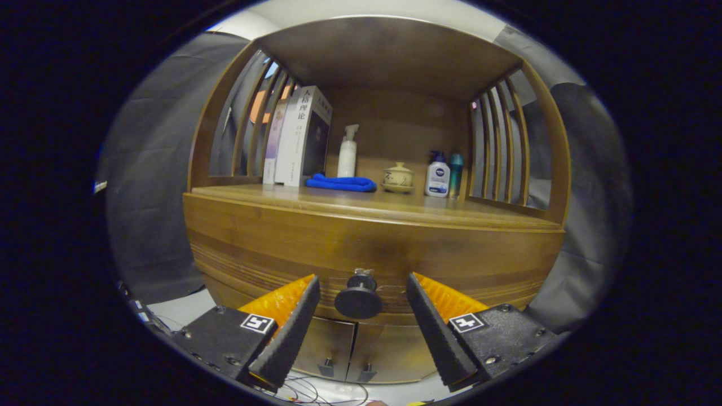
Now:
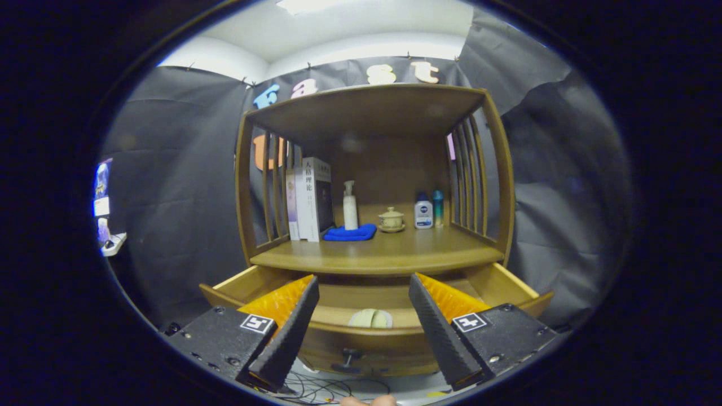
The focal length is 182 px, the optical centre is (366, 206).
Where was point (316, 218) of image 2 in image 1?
[302, 155]
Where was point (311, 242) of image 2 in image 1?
[288, 187]
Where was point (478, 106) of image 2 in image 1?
[515, 69]
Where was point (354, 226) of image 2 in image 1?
[349, 175]
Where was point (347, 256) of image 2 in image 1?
[333, 204]
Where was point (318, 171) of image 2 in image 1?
[318, 104]
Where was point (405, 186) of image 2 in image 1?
[419, 144]
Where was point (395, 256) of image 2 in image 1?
[414, 207]
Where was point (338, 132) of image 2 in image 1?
[352, 71]
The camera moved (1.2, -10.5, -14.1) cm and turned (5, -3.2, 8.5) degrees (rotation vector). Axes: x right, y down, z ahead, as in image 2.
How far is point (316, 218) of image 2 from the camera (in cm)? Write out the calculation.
Match in image 1: (302, 155)
Lens distortion: too large to triangulate
Depth by eye ≈ 49.6 cm
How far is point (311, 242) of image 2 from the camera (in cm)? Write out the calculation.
Match in image 1: (288, 187)
Lens distortion: too large to triangulate
Depth by eye ≈ 48.1 cm
